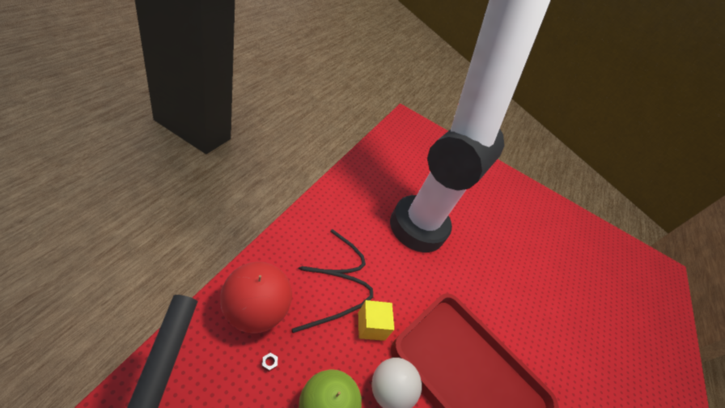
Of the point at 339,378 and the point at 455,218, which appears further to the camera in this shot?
the point at 455,218

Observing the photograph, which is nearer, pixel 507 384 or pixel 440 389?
pixel 440 389

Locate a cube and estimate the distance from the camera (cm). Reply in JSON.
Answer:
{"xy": [375, 320], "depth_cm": 46.7}

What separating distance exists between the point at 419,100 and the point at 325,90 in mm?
706

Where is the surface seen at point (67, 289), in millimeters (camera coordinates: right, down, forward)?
(-1000, 289, 1275)

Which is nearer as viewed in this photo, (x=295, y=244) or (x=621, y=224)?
(x=295, y=244)

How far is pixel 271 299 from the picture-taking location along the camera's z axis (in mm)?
412

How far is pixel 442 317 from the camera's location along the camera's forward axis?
53.4cm

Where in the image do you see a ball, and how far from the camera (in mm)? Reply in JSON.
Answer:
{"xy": [396, 384], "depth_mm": 405}

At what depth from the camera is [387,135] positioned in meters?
0.786

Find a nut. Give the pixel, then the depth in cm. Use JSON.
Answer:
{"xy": [265, 359], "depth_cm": 42.8}

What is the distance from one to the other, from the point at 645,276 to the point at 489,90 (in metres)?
0.568

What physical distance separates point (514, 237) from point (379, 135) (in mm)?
330

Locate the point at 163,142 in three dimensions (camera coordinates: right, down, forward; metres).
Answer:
(-0.960, -0.294, 1.808)

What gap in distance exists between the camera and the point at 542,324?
580mm

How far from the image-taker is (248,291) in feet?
1.334

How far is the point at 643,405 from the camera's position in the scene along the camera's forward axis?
53.6 cm

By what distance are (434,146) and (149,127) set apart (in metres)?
1.802

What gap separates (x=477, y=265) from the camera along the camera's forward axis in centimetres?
62.2

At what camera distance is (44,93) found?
1803 millimetres
